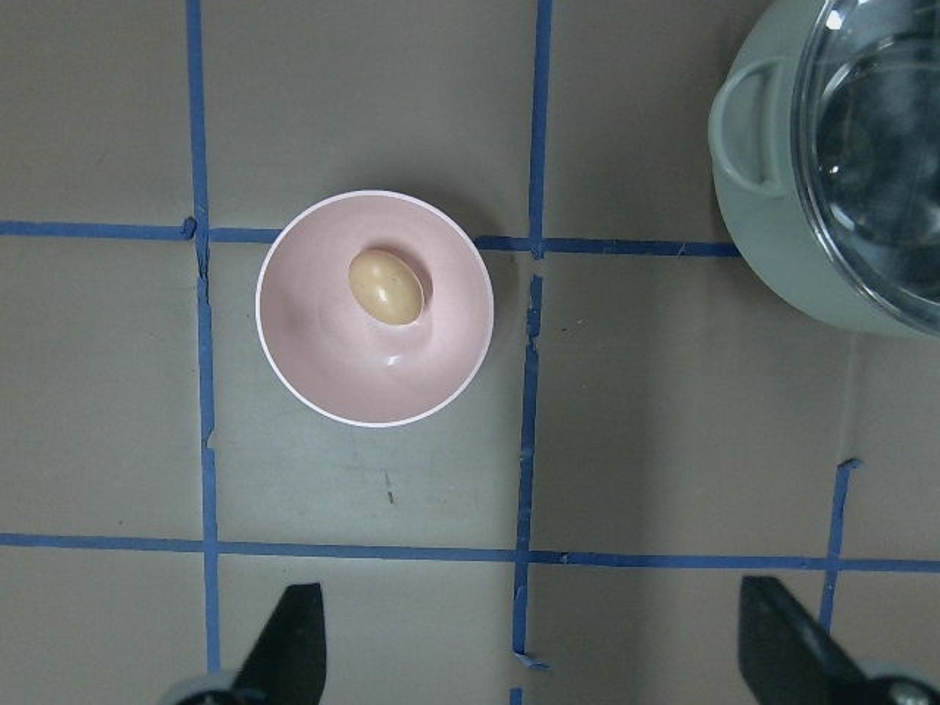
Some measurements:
planar fingertip move to the egg:
0.07 m left, then 0.07 m up.
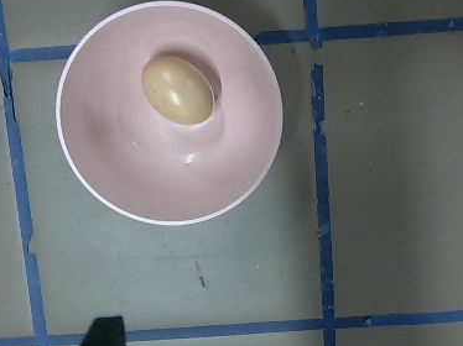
planar fingertip move to the egg:
0.06 m left, then 0.06 m up.
